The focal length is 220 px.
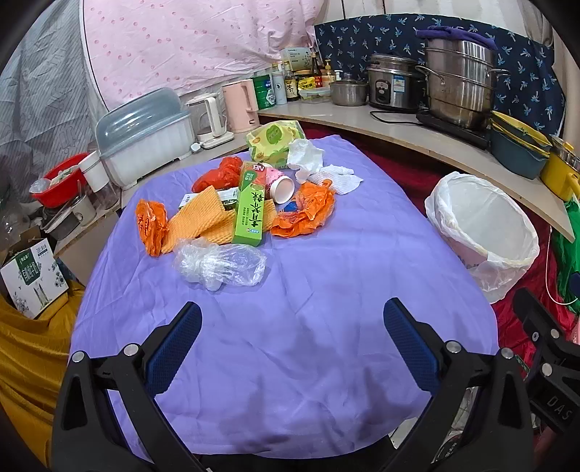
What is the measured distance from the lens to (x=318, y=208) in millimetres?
357

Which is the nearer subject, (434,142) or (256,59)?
(434,142)

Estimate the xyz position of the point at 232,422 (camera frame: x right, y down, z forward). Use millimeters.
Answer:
(-60, 188, 161)

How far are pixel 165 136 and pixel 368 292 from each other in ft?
2.689

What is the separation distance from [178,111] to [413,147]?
0.836 meters

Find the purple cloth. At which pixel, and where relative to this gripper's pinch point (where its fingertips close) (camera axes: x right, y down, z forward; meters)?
(326,290), offset (0.044, 0.033, 0.139)

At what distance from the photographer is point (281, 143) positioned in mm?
480

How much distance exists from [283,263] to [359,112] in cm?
76.7

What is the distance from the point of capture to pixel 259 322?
0.247m

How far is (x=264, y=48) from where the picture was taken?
90.6 centimetres

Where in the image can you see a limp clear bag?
(221, 265)

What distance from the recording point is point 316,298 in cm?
26.3

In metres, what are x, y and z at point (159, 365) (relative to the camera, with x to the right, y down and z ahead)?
(-0.049, 0.048, 0.062)

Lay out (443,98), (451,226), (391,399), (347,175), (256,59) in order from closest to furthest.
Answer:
(391,399)
(451,226)
(347,175)
(443,98)
(256,59)

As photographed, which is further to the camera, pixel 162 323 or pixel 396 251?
pixel 396 251

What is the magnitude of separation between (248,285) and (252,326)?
0.181 ft

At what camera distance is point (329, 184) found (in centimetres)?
38.6

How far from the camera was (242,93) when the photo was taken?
2.638ft

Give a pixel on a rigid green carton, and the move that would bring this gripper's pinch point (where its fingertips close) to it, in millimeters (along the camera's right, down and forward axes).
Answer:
[250, 214], offset (-60, -66, 196)

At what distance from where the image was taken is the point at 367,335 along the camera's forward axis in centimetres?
22.1
